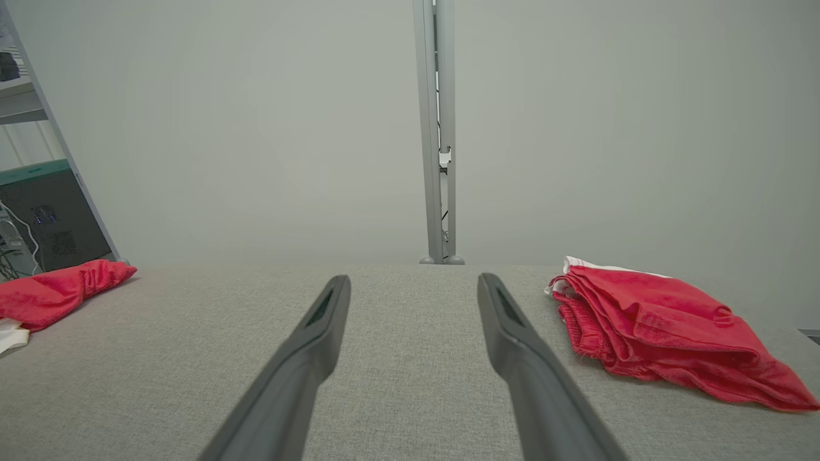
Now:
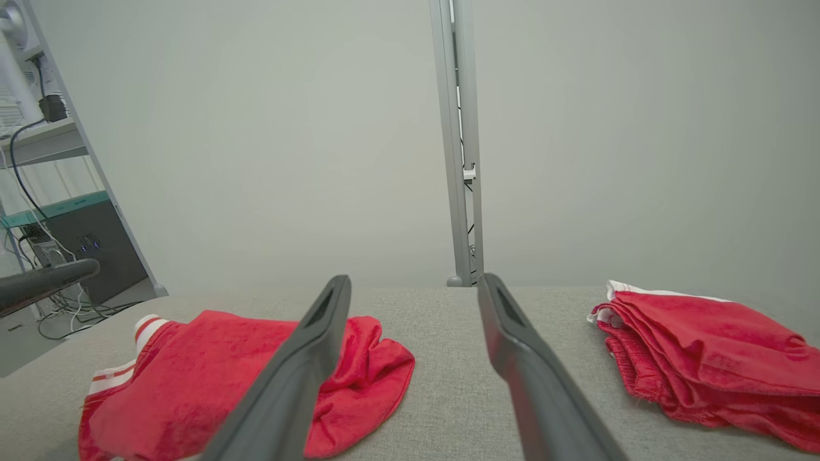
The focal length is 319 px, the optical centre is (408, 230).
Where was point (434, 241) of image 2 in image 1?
[408, 222]
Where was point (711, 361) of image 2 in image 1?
[645, 320]
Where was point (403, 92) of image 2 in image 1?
[383, 73]
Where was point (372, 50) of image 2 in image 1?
[354, 27]
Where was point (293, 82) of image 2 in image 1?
[271, 55]
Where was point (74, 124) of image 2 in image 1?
[34, 85]
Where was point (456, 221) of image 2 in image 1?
[430, 207]
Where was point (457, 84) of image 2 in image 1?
[436, 70]
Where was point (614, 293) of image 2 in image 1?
[569, 267]
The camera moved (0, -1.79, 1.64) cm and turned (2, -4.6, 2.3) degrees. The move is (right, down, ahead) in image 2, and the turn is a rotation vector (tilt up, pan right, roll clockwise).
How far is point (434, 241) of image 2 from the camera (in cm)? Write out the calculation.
In image 1: (408, 222)
Lens distortion: small
With the camera's turn undone = (408, 222) rotated by (-2, 4.6, -2.3) degrees = (434, 233)
Parallax in y = 233 - 241 = -8 px, too small to triangulate
Depth ~ 73.5 cm
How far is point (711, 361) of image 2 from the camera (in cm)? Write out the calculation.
In image 1: (645, 320)
Lens distortion: too large to triangulate
Depth ~ 19.7 cm
